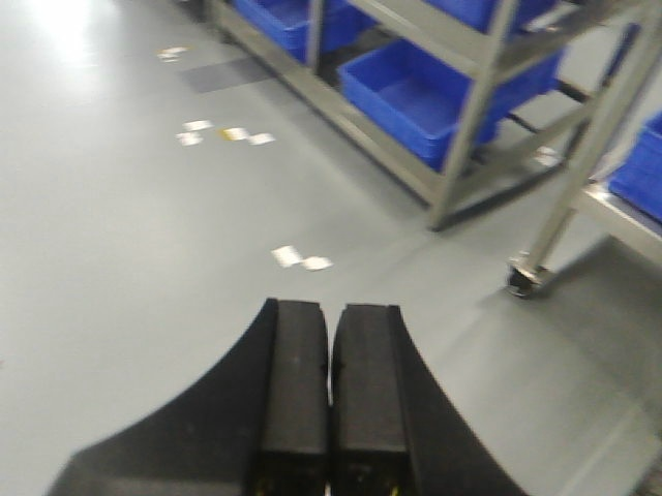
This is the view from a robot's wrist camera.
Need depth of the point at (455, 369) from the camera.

Depth: 1196 mm.

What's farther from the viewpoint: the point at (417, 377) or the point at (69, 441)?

The point at (69, 441) is farther.

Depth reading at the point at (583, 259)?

1518 mm from the camera.

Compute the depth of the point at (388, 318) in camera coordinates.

That's 119 mm.

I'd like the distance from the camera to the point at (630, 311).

Roughly 1398 mm from the viewpoint.

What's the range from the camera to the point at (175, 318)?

Its depth is about 1176 mm.

